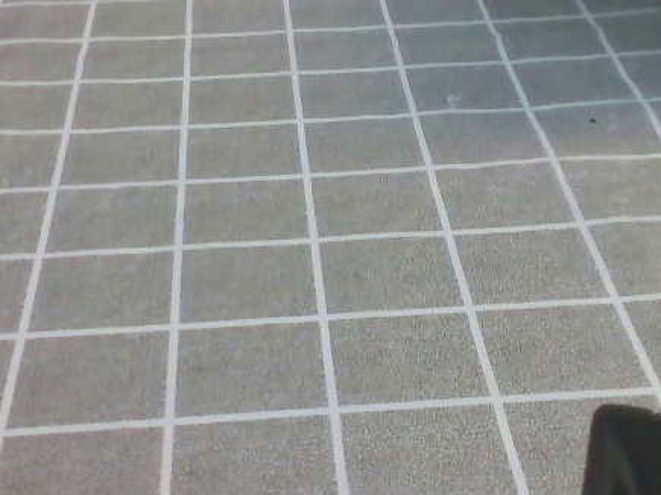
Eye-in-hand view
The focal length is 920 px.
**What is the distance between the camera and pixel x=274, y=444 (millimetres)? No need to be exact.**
263

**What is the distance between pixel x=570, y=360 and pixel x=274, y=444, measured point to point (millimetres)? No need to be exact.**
97

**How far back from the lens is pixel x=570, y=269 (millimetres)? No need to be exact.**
320

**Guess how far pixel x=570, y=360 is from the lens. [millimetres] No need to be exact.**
288

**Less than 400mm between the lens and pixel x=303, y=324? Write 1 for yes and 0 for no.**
1

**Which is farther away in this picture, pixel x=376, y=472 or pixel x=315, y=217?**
pixel x=315, y=217

